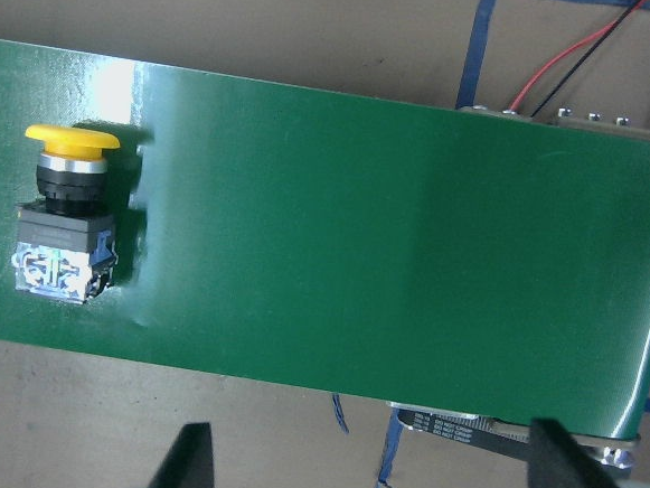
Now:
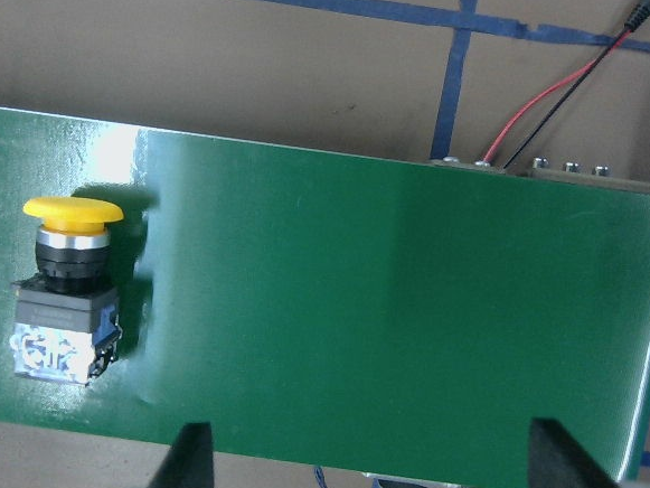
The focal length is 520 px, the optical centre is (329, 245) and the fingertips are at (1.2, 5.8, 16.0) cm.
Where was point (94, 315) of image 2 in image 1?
[91, 236]
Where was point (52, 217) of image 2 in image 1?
[52, 140]
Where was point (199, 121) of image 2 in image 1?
[223, 66]
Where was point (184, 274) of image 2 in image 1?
[176, 205]
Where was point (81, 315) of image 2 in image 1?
[79, 235]
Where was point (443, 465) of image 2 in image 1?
[457, 393]
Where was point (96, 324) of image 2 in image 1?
[93, 245]
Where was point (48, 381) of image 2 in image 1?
[48, 298]
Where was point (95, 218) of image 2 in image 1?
[93, 144]
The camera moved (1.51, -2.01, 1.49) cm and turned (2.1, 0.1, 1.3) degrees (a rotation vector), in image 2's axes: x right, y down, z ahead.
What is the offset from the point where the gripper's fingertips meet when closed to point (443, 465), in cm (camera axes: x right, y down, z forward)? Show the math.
Match in image 1: (457, 393)
Lens distortion: small
With the camera's turn undone = (457, 393) rotated by (-2.1, -0.1, -1.3) degrees = (461, 411)
Disparity in y = 411 − 465 = -54 px
Pixels from centre = 411 − 245 = 166 px
Depth = (focal length × move down − pixels from centre × move ahead) ÷ disparity = (520 × (-2.01) − 166 × 1.49) ÷ (-54) = (-1045.2 − 247.34) ÷ (-54) = -1292.54 ÷ (-54) = 23.9 cm
Right of the camera = (x − centre x) × depth ÷ focal length = (443 − 329) × 23.9 ÷ 520 = 5.2 cm
Down from the camera = (y − centre y) × depth ÷ focal length = (465 − 245) × 23.9 ÷ 520 = 10.1 cm
Offset = (right, down, depth) − fingertips = (5.2, 10.1, 23.9) − (1.2, 5.8, 16.0) = (4.0, 4.3, 7.9) cm
Between the fingers? no
